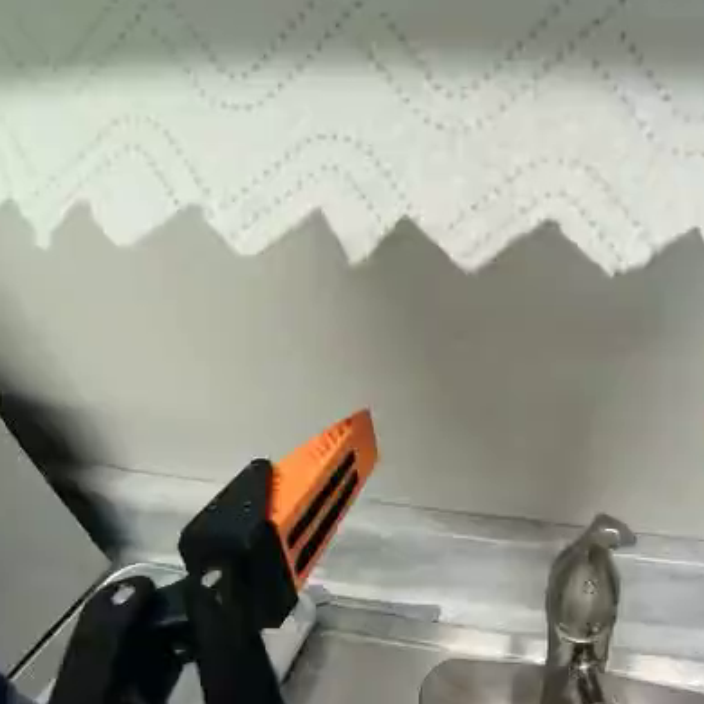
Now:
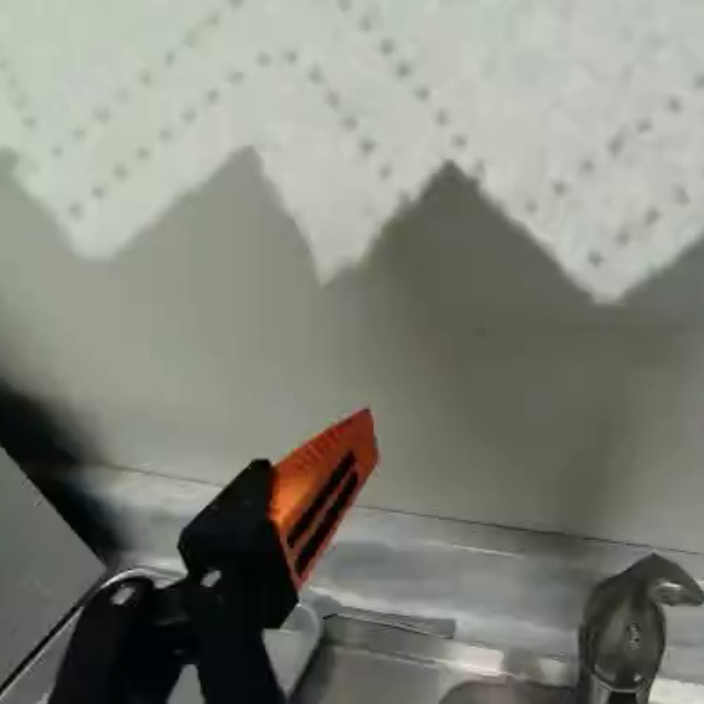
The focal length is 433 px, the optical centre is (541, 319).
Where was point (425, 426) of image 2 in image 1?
[411, 421]
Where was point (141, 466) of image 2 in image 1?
[145, 467]
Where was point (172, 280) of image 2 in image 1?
[184, 291]
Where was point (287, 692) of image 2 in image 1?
[282, 676]
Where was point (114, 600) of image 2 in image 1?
on the gripper
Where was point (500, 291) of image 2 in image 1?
[476, 297]
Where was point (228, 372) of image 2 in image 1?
[232, 374]
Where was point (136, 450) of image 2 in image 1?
[140, 451]
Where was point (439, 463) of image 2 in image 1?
[424, 455]
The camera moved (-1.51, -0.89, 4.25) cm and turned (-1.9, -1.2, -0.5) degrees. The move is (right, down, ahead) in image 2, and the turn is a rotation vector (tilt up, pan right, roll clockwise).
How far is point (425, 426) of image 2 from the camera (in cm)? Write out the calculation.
Match in image 1: (411, 421)
Lens distortion: small
With the camera's turn undone = (411, 421) rotated by (1.9, 1.2, 0.5) degrees = (421, 404)
Parallax in y = 404 - 426 = -22 px
Pixels from centre = 404 - 319 = 85 px
Depth = (focal length · move down - pixels from centre · move ahead) / parallax = (433 · (-0.89) - 85 · 4.25) / (-22) = (-385.37 - 361.25) / (-22) = -746.62 / (-22) = 33.9 cm
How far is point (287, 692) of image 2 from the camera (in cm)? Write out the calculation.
Match in image 1: (282, 676)
Lens distortion: too large to triangulate
Estimated depth ≈ 33.9 cm
